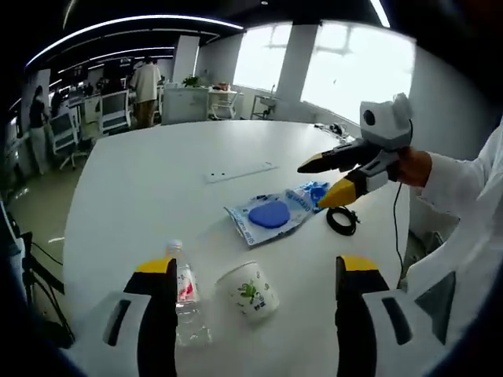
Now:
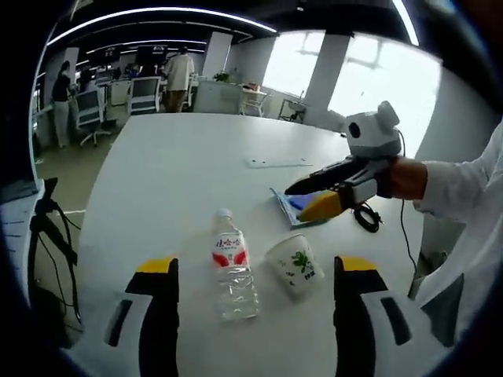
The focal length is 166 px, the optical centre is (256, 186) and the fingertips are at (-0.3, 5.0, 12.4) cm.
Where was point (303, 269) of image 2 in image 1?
[252, 300]
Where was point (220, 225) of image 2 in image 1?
[171, 256]
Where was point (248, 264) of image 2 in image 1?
[195, 297]
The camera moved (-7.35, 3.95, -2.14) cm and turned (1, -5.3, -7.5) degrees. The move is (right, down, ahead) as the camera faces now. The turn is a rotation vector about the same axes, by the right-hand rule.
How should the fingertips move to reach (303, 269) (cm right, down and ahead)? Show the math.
Match in image 1: (252, 300)
Lens distortion: too large to triangulate
Depth by eye ≈ 20.3 cm
Right of the camera ≈ 6.6 cm
Down from the camera ≈ 11.4 cm
From the fingertips = (right, down, depth) - fingertips = (6.6, 11.4, 20.3) - (-0.3, 5.0, 12.4) = (6.9, 6.4, 7.9) cm
Would closing now pinch that exact spot? no
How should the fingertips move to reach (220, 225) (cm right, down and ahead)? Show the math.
Match in image 1: (171, 256)
Lens distortion: too large to triangulate
Depth by eye ≈ 24.9 cm
Right of the camera ≈ -5.6 cm
Down from the camera ≈ 5.9 cm
From the fingertips = (right, down, depth) - fingertips = (-5.6, 5.9, 24.9) - (-0.3, 5.0, 12.4) = (-5.3, 0.9, 12.5) cm
Would closing now pinch that exact spot? no
